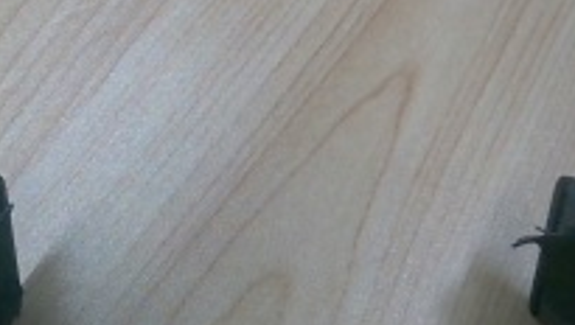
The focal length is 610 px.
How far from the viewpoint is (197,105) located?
0.379ft

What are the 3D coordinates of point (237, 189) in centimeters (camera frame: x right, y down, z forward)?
(-0.9, 0.5, 10.7)

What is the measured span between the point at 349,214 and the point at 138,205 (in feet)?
0.120

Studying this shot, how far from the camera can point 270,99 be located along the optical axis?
0.117 metres

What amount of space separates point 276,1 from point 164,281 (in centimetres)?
6.4

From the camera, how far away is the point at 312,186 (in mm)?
109

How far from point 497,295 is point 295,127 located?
4.5 centimetres

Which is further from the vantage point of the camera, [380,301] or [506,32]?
[506,32]

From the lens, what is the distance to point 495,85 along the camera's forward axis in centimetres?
12.3

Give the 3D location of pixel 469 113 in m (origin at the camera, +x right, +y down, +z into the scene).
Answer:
(0.034, -0.009, 0.119)

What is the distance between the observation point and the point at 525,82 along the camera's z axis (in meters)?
0.124

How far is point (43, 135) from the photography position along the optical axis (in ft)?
0.359

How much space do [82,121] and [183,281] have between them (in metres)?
0.037

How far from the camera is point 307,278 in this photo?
10.0 cm

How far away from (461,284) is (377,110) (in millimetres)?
36

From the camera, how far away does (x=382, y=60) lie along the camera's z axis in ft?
0.407

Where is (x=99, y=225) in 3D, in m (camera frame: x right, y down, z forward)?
(-0.032, 0.011, 0.102)

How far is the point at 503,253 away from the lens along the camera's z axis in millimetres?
106

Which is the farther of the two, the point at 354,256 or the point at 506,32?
the point at 506,32

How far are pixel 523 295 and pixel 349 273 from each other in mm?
29
